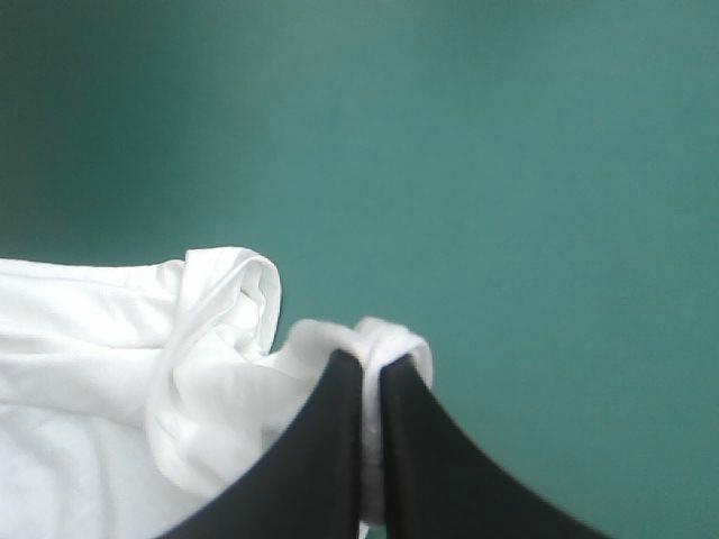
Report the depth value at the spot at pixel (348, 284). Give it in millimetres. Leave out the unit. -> 357
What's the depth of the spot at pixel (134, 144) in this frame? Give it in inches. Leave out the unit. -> 14.9
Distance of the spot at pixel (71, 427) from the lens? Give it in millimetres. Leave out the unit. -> 311
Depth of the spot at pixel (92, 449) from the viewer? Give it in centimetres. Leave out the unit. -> 30.8
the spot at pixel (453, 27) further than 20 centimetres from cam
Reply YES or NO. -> YES
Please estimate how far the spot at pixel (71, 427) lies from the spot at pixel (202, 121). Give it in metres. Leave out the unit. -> 0.209
